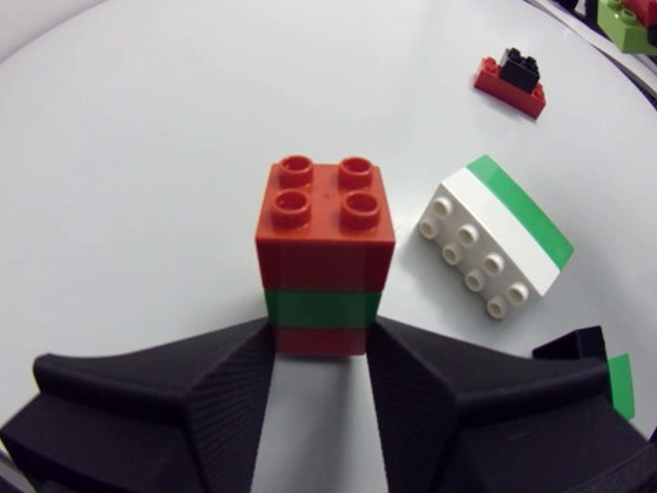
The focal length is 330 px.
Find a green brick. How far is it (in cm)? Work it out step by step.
Location: (299, 309)
Edges: (267, 308), (376, 311)
Span in the image = √((376 - 267)² + (311 - 308)²) = 109 px
Actual span ≈ 3.1 cm
Depth = focal length × actual span / span in the image = 330 × 3.1 / 109 = 9.4 cm
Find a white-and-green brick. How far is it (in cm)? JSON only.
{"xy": [489, 229], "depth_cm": 11.8}
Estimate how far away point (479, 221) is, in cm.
11.9
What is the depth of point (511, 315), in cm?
13.2
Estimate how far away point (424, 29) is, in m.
0.29
